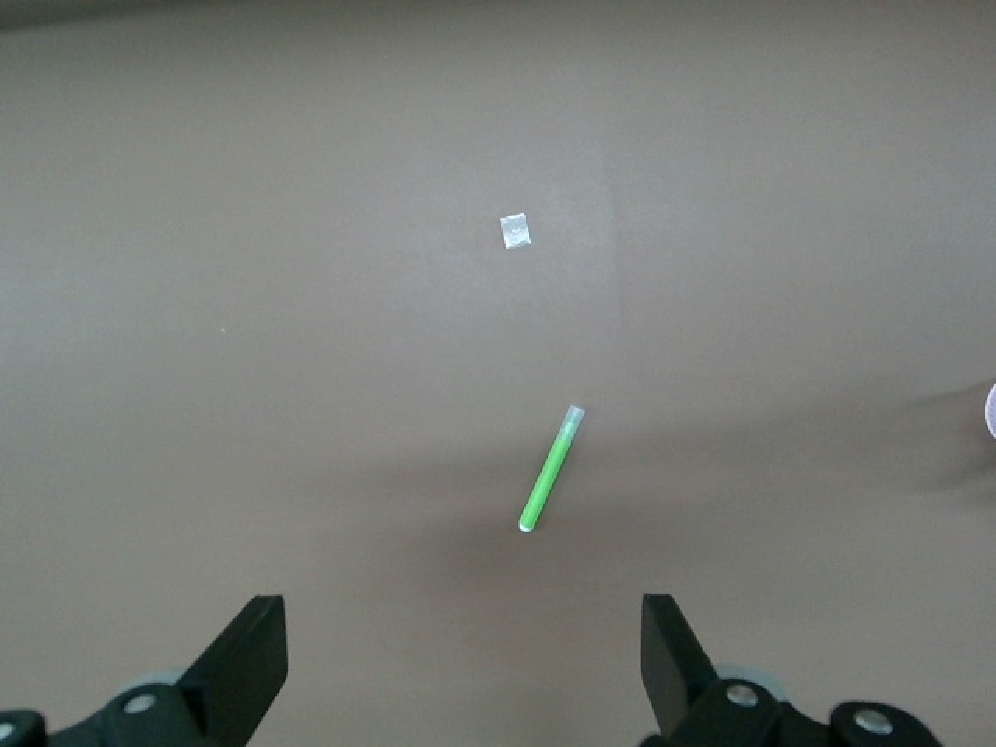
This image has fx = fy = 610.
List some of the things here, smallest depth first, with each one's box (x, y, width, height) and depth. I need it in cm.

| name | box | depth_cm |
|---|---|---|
| white tape piece | [500, 213, 31, 36] | 54.8 |
| green marker | [518, 405, 67, 127] | 56.4 |

